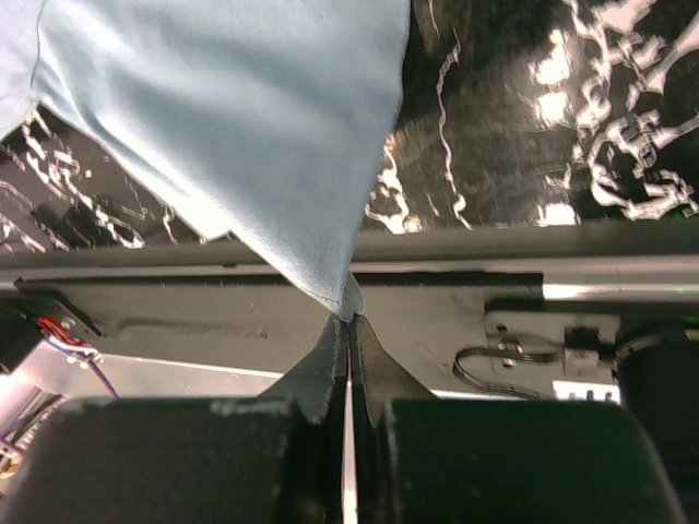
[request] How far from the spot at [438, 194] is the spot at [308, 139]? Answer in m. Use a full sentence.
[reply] distance from the spot at [308, 139] to the spot at [438, 194] is roughly 0.068 m
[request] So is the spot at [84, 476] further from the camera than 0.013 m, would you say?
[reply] yes
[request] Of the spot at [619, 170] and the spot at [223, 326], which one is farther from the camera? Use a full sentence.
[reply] For the spot at [223, 326] versus the spot at [619, 170], the deeper object is the spot at [223, 326].
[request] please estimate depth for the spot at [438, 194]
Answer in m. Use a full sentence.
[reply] The depth at the spot at [438, 194] is 0.209 m.
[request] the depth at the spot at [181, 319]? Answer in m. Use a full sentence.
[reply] Measured from the camera, the spot at [181, 319] is 0.387 m away.
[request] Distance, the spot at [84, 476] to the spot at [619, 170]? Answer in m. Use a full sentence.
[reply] The vector from the spot at [84, 476] to the spot at [619, 170] has a length of 0.200 m.
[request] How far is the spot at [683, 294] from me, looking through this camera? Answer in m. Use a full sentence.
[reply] In camera coordinates, the spot at [683, 294] has a depth of 0.209 m.
